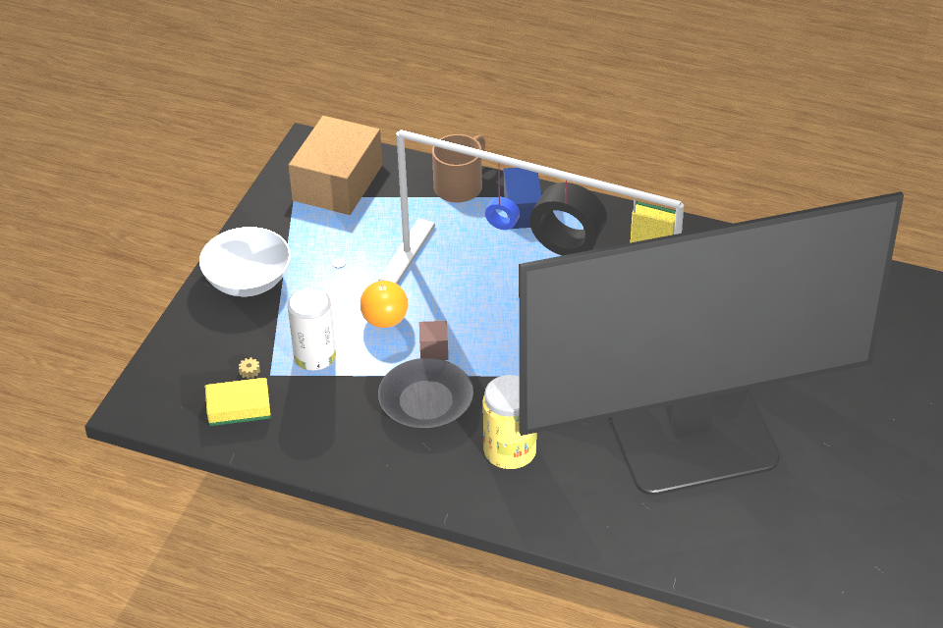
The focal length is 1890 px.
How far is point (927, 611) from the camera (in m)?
2.591
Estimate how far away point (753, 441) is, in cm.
280.3
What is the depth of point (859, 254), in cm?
261.6
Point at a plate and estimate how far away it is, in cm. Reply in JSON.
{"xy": [425, 392], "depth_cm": 289.1}
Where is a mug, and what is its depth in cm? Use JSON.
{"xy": [458, 170], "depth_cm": 315.6}
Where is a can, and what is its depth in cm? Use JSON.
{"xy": [311, 329], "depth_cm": 286.5}
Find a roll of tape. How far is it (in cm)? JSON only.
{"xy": [578, 207], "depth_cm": 289.5}
